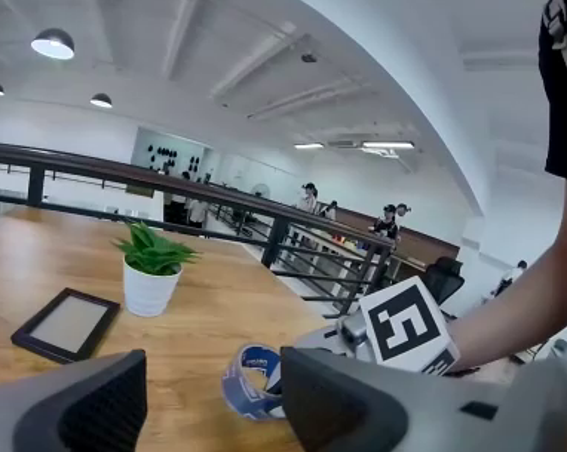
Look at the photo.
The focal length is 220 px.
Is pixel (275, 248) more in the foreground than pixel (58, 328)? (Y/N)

N

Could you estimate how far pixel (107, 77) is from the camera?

3.68m, roughly.

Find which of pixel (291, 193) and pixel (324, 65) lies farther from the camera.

I think pixel (291, 193).

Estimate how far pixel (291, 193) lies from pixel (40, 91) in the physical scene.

About 7.12m, straight-line.

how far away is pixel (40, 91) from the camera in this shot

2.82m or so.

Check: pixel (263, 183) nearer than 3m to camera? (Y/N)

N

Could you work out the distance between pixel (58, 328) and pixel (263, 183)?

roughly 6.26m

